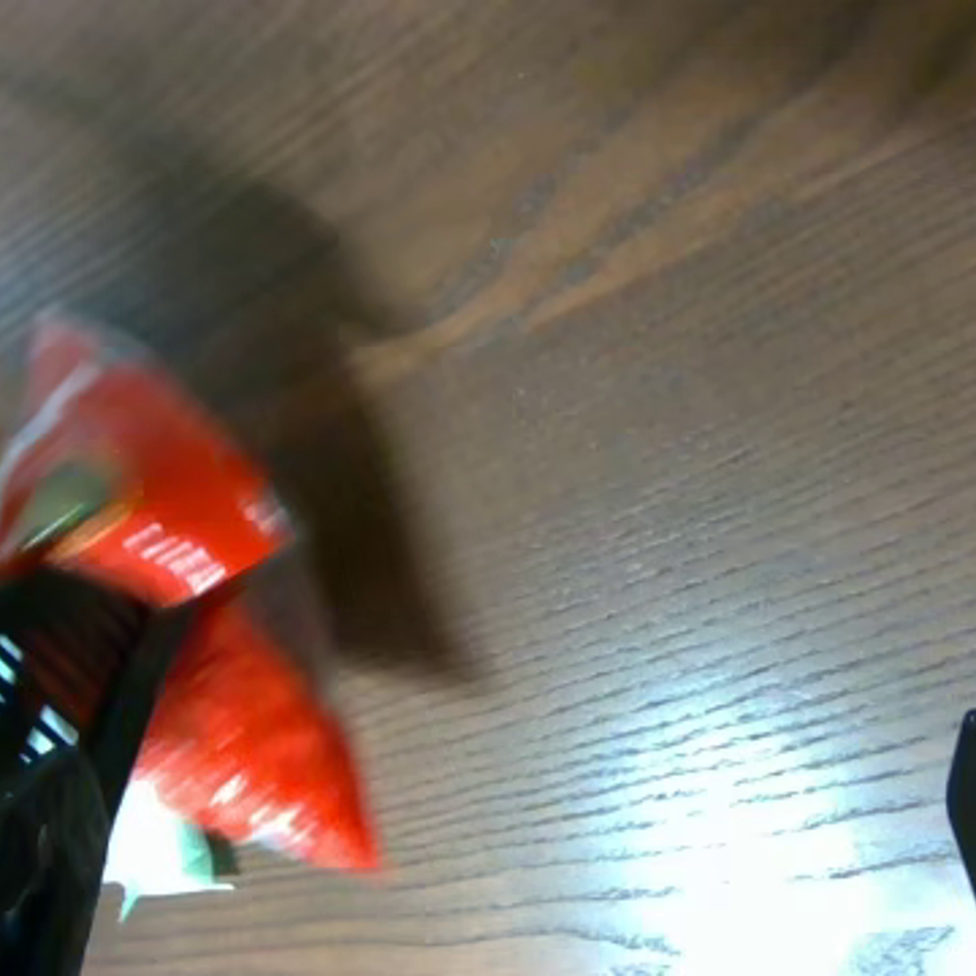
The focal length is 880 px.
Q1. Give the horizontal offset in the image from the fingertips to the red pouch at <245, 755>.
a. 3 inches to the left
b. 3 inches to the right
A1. a. 3 inches to the left

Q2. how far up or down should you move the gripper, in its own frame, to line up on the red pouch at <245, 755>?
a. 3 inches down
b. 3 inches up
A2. a. 3 inches down

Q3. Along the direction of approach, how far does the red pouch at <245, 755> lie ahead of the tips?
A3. 4 inches

